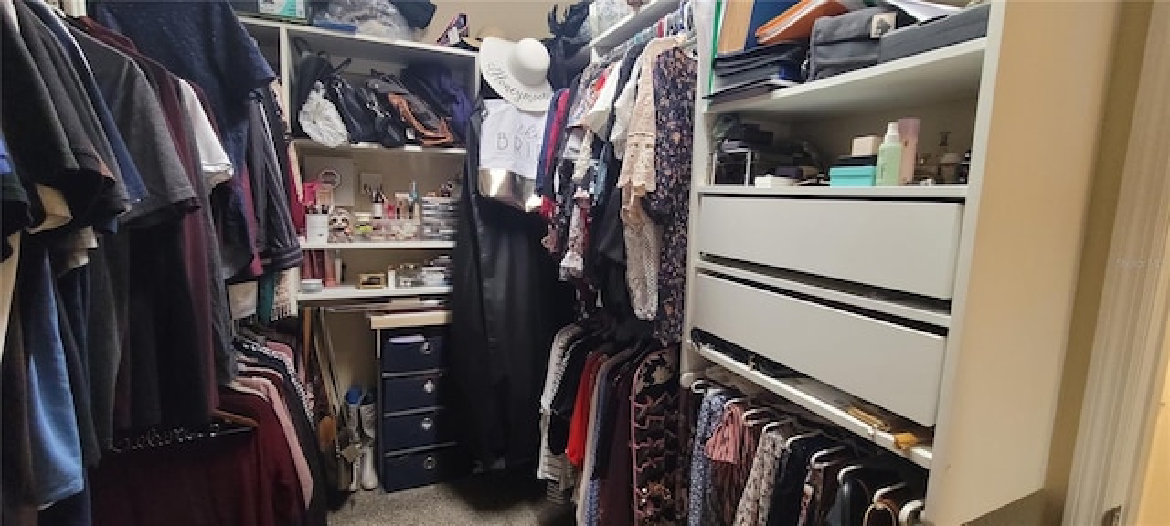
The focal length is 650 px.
**Question:** Does the white straw hat at (518,72) stretch wider than 0.55 m? Yes or no?
**Answer:** no

**Question:** Which is closest to the camera between the floral print garment at (673,183) and the shelf board at (876,84)?
**Answer:** the shelf board

